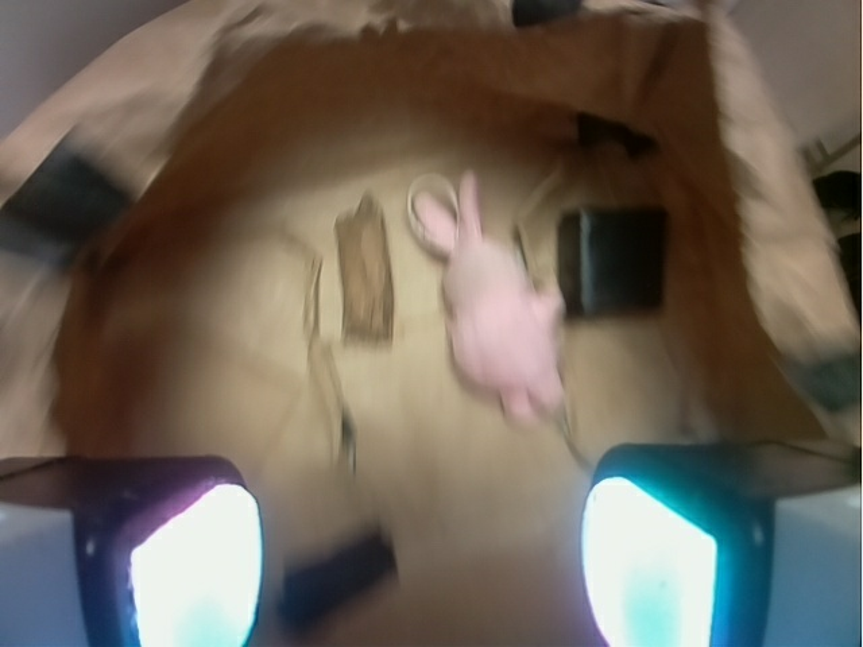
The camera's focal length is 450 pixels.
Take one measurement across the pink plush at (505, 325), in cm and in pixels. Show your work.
Actual size ≈ 11.1 cm
Endpoints: (467, 171), (530, 422)
Size in pixels = sqrt((530 - 467)^2 + (422 - 171)^2) = 259 px
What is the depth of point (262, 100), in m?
0.162
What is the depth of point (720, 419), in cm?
18.5
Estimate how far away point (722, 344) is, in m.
0.182
